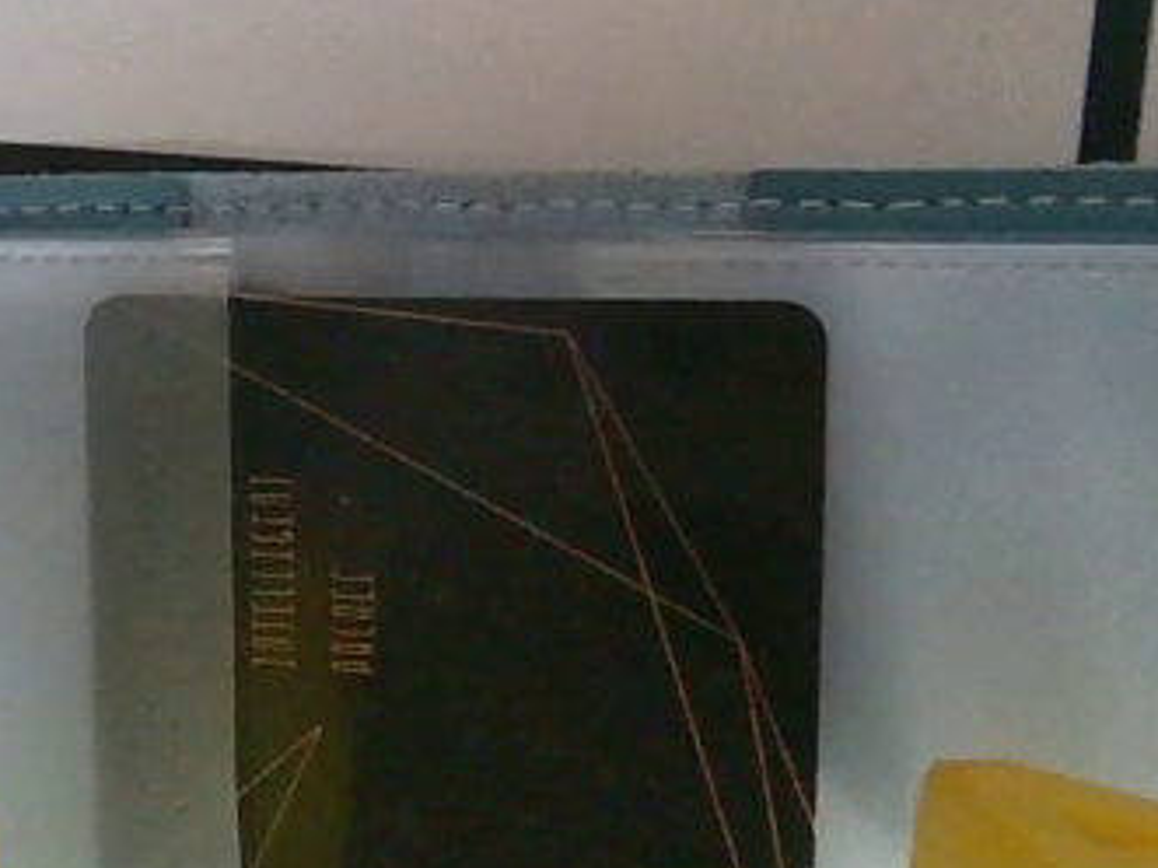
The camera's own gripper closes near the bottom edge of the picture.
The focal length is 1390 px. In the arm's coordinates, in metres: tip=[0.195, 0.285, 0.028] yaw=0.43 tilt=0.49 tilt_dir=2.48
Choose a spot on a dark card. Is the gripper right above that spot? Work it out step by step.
Dark card: pixel (533, 519)
Where the gripper would land: (477, 790)
Offset right in the image: about 0.004 m
Offset up in the image: about 0.021 m
Image right, in the arm's axes = (cos(yaw), sin(yaw)) = (cos(0.43), sin(0.43)) = (0.909, 0.417)
Image up, in the arm's axes = (-sin(yaw), cos(yaw)) = (-0.417, 0.909)
Move = offset right * image right + offset up * image up = 0.004 * (0.909, 0.417) + 0.021 * (-0.417, 0.909) = (-0.005, 0.021) m
New position = tip + move = (0.195, 0.285) + (-0.005, 0.021) = (0.190, 0.306) m
Length of the move = sqrt((-0.005)^2 + 0.021^2) = 0.022 m
Lined up (within 0.02 m)? 0.022 >= 0.02, so no
